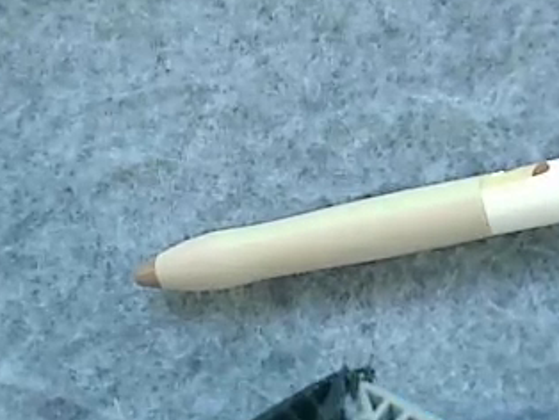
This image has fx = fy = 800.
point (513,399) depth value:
13.1 cm.
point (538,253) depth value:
13.5 cm.
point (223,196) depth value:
15.9 cm.
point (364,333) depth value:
14.3 cm.
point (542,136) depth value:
13.8 cm.
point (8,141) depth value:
18.2 cm.
